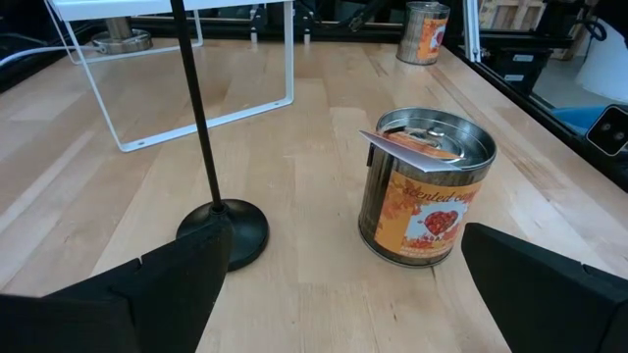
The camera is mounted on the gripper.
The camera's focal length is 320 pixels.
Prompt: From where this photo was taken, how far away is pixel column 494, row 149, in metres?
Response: ~0.193 metres

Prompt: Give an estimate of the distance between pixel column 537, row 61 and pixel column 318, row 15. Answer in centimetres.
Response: ~50.7 centimetres

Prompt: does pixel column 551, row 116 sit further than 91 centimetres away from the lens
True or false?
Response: false

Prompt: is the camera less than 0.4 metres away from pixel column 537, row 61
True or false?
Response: false

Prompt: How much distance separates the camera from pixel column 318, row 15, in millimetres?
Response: ~696 millimetres

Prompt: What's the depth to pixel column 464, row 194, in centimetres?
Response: ~18.8 centimetres

